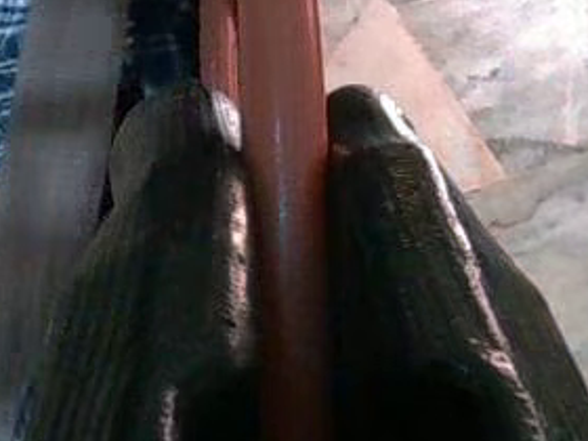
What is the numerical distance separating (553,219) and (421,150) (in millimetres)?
970

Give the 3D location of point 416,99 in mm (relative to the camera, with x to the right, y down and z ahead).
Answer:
(148, -146, 1041)

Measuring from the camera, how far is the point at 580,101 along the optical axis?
1.120m

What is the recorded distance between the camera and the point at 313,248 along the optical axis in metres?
0.074

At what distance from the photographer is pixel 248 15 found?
0.271 ft

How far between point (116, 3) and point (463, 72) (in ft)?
3.327

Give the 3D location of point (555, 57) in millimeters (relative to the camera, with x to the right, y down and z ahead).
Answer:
(345, -217, 1150)

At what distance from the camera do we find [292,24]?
8.1 cm

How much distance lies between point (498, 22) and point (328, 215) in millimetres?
1148

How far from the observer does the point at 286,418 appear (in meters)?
0.069

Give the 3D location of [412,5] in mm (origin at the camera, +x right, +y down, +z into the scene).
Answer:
(157, -285, 1127)

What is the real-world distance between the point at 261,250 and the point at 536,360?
0.023 m

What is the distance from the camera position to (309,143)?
0.077 metres

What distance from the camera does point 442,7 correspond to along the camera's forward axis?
3.748ft

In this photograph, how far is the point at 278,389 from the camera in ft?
0.229

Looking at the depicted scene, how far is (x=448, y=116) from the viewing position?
1.044m
